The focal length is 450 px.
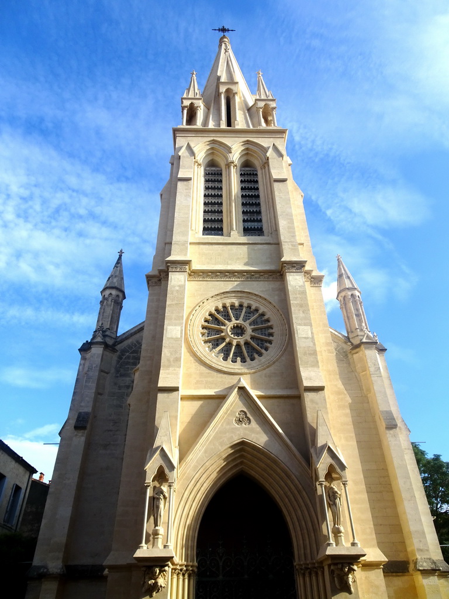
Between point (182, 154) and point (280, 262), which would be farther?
point (182, 154)

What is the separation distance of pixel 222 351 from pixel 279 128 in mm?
13150

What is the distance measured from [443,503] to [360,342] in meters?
10.5

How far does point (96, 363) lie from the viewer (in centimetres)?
1705

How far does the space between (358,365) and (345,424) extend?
472 cm

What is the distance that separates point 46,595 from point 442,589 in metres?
11.3

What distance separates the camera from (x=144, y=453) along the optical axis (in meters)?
12.8

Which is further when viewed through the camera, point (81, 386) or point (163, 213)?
point (163, 213)

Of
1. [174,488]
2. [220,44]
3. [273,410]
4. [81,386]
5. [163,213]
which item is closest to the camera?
[174,488]

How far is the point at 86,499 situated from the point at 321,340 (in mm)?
9499

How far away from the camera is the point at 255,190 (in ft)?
68.5

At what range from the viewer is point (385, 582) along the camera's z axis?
1274 cm

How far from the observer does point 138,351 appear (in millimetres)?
18234

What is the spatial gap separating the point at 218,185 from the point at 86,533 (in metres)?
15.2

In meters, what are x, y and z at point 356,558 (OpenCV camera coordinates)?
(2.98, 5.87, 10.11)

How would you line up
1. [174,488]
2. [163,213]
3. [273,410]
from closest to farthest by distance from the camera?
[174,488], [273,410], [163,213]

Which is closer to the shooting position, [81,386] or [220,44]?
[81,386]

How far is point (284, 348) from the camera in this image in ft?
49.4

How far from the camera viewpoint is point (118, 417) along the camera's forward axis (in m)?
16.5

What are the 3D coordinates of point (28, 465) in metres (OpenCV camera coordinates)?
(-10.48, 8.89, 23.94)

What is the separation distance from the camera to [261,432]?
41.9 ft

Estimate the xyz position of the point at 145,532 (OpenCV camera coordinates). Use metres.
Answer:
(-1.83, 5.43, 10.41)

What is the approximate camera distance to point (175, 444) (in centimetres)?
1208
